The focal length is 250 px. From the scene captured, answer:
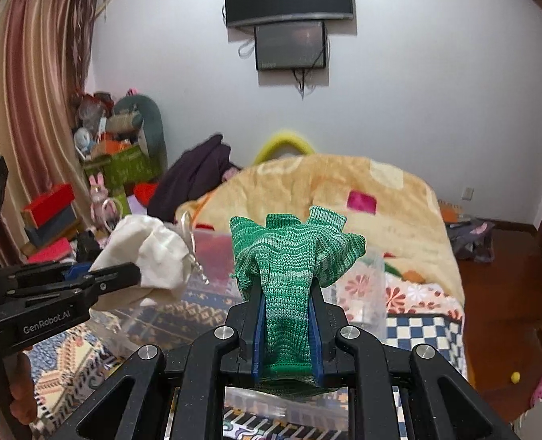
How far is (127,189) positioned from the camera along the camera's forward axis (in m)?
1.201

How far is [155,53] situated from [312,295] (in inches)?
76.74

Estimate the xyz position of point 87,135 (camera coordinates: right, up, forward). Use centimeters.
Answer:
(-143.9, 66.2, 146.3)

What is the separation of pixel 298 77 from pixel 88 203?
5.390 feet

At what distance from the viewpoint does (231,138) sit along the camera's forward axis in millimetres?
1576

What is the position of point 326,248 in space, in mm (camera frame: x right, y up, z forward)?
(27, -14, 121)

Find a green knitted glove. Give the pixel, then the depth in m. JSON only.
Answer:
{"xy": [290, 253], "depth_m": 0.115}

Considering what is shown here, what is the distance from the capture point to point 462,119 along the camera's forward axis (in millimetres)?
1103

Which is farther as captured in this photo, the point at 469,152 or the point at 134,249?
the point at 469,152

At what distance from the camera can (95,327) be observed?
0.564 ft

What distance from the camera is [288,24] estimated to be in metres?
1.052

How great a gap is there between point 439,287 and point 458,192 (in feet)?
5.030

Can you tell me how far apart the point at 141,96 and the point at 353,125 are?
4.850 ft

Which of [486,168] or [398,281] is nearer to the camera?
[398,281]

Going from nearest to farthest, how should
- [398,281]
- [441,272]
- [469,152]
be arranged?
[398,281]
[441,272]
[469,152]

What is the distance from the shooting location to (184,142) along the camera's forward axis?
5.453 feet

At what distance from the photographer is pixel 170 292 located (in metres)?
0.184

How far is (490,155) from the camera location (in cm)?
113.5
